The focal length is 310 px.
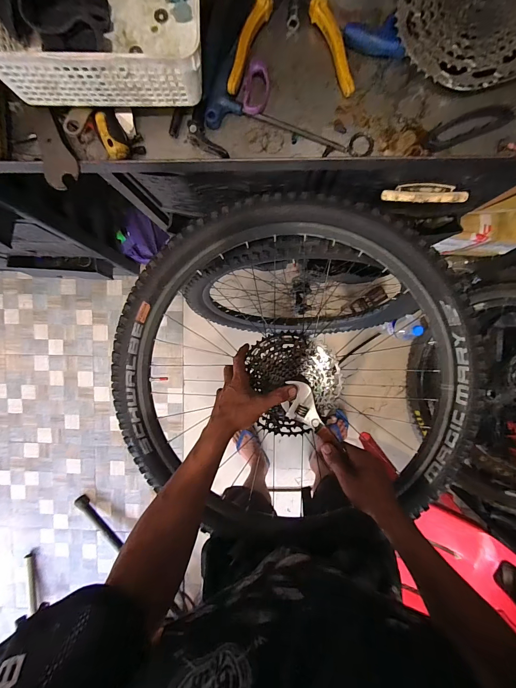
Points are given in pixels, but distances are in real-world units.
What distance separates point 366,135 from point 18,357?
152.4 centimetres

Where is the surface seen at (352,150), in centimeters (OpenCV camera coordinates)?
(12.8, -26.2, 41.3)

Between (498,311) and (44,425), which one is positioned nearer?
(498,311)

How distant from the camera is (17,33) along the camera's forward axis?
1.171 feet

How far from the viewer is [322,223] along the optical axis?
1.796 ft

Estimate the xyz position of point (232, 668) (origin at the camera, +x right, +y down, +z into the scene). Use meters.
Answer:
(-0.019, 0.241, 0.227)

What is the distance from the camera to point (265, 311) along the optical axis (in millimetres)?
1156

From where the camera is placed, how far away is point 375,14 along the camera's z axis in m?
0.403

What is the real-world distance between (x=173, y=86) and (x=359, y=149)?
24.4 centimetres

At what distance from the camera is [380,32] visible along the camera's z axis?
1.325ft

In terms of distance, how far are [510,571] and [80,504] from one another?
165.4 cm

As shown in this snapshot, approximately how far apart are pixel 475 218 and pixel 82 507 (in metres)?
1.792

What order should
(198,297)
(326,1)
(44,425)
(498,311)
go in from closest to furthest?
(326,1) → (198,297) → (498,311) → (44,425)

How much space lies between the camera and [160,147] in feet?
1.412

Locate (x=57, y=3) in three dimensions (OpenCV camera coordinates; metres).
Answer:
(-0.230, -0.390, 0.350)

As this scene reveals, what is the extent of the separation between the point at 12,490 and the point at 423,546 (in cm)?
168.7

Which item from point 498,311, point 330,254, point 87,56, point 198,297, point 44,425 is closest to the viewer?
point 87,56

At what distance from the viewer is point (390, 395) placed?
4.146ft

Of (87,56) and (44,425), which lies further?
(44,425)

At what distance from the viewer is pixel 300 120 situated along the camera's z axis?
41.6 cm

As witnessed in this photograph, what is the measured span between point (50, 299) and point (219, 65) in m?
1.252

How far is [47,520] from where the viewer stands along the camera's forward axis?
1375 mm

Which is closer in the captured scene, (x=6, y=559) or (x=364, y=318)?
(x=364, y=318)
